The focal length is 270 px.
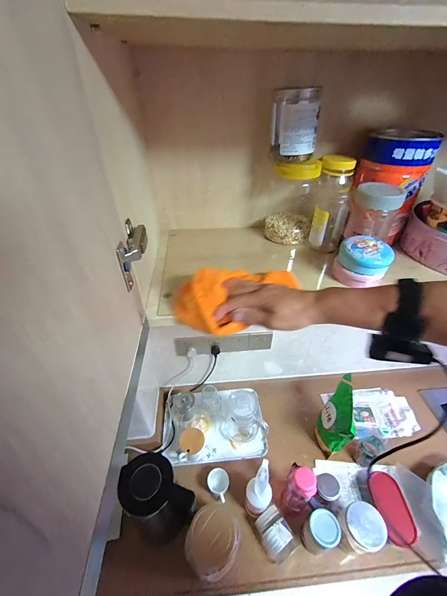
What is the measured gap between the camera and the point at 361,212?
0.488 m

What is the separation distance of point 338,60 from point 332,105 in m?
0.072

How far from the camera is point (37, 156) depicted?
0.518 ft

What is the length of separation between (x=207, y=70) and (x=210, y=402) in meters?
1.016

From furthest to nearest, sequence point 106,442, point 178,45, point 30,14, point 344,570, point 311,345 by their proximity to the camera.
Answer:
point 311,345 → point 344,570 → point 178,45 → point 106,442 → point 30,14

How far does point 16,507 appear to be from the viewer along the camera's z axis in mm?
126

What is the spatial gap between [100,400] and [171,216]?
472 mm

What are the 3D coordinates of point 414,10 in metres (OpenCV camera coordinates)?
(0.163, -0.245, 0.226)

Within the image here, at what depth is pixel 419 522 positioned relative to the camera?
2.561ft

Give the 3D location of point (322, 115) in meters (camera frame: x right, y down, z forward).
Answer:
(0.204, -0.376, 0.546)

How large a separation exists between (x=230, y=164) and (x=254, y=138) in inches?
2.66

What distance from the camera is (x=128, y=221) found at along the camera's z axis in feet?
1.147

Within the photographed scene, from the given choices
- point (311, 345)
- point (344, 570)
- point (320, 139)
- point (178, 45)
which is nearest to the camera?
point (178, 45)

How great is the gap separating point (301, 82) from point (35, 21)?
0.486m

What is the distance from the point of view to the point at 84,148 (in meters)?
0.222

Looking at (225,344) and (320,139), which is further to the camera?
(225,344)

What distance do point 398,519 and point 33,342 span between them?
3.607ft

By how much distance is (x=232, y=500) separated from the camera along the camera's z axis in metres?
0.843

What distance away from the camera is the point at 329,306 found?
1.107 ft

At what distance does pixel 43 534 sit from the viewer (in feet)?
0.470

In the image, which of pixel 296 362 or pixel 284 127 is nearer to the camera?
pixel 284 127

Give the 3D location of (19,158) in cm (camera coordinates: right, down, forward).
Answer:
(-10.8, -7.4, 14.1)

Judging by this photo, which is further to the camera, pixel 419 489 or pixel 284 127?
pixel 419 489
